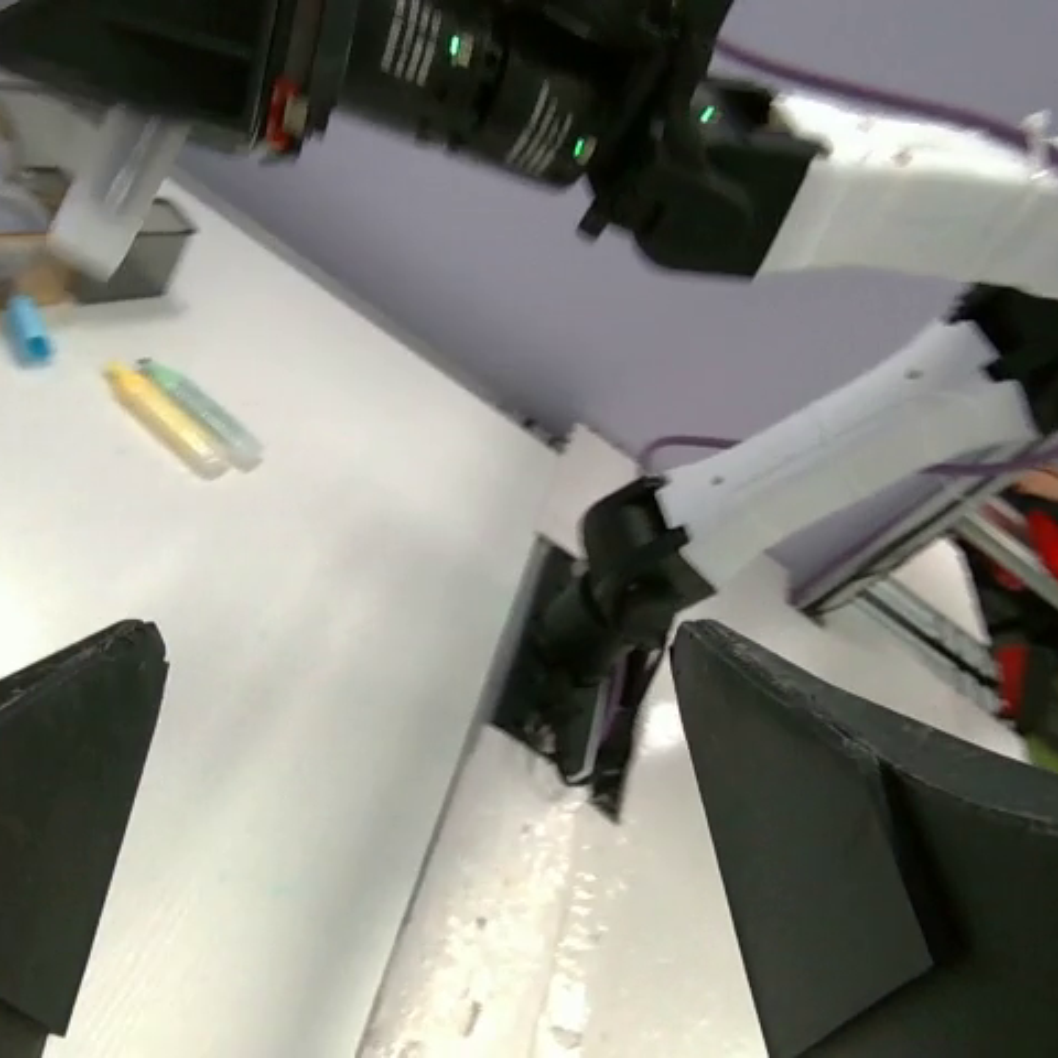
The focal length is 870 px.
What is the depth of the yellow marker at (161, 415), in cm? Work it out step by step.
True size: about 10.5 cm
Edges: (107, 368), (225, 471)
Size in the image = sqrt((225 - 107)^2 + (471 - 368)^2) = 157 px
Distance = focal length * true size / size in the image = 870 * 10.5 / 157 = 58.2 cm
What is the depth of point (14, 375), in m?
0.529
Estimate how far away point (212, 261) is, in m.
0.710
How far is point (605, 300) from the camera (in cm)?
77.5
